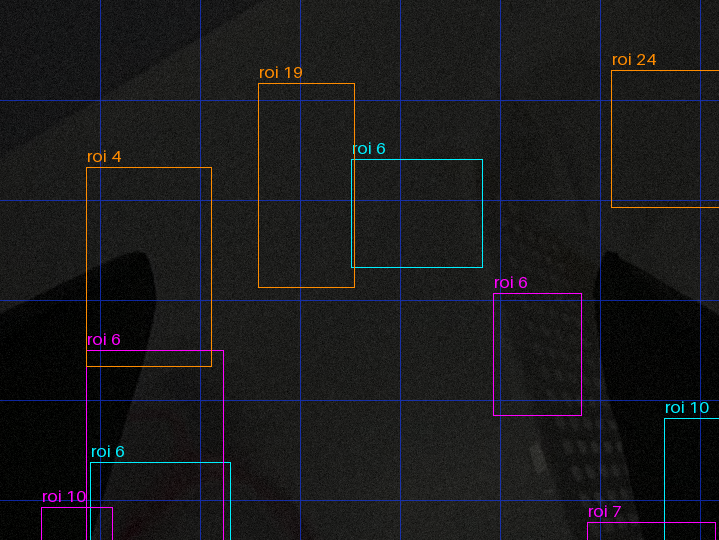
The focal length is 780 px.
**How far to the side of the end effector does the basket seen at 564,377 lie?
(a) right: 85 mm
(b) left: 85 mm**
a

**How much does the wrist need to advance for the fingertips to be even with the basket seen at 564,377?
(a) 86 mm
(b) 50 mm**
a

